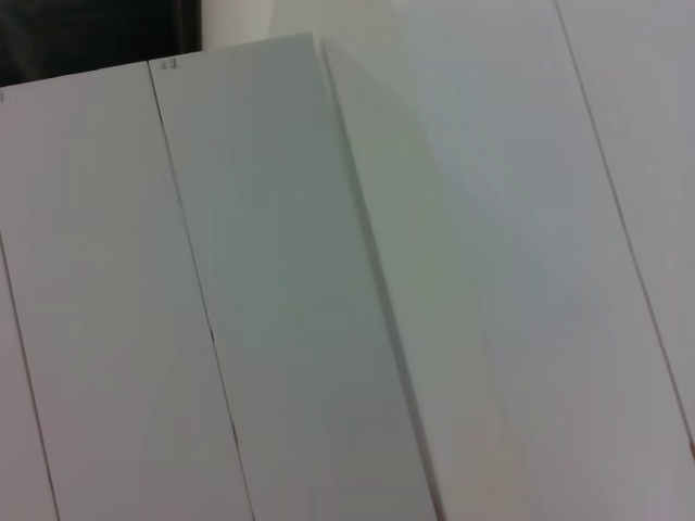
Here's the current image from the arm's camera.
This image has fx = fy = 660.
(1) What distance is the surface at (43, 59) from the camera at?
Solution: 358.8 centimetres
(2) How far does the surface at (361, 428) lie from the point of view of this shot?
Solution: 130.7 centimetres
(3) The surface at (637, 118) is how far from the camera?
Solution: 56.4 centimetres
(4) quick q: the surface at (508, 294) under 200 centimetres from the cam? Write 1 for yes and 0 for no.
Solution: 1
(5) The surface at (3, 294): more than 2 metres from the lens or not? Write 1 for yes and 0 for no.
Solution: 0
